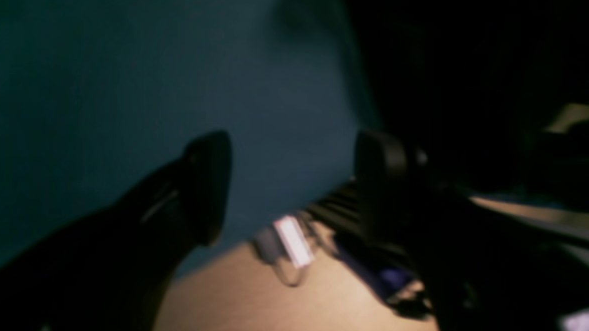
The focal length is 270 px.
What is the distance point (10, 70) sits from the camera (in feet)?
0.38

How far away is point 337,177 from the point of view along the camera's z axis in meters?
0.17

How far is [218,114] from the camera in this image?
0.14m

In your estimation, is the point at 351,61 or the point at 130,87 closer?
the point at 130,87

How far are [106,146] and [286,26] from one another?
0.360 ft

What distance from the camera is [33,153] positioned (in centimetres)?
12.0

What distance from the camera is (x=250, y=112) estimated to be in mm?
150

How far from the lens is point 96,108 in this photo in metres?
0.13

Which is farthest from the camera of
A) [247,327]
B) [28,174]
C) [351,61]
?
[247,327]

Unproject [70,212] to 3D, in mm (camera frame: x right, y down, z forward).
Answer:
(-103, 22, 126)

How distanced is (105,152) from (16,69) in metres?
0.05

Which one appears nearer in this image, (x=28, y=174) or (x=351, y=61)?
(x=28, y=174)

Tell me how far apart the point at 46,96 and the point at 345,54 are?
0.15 metres

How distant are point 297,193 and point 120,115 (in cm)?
9.9

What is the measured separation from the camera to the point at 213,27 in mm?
140

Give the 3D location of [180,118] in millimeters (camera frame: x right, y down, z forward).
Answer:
(-57, -24, 138)

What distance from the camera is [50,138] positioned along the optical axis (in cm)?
12.1

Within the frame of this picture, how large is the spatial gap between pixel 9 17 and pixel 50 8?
0.050 ft

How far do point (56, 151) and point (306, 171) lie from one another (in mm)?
121

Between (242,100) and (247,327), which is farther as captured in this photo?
(247,327)

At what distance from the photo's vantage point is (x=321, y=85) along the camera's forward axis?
0.16 m

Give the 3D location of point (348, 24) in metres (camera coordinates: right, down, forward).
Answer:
(0.032, -0.084, 0.163)

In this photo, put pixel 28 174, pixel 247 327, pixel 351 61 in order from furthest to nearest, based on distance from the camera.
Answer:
pixel 247 327
pixel 351 61
pixel 28 174
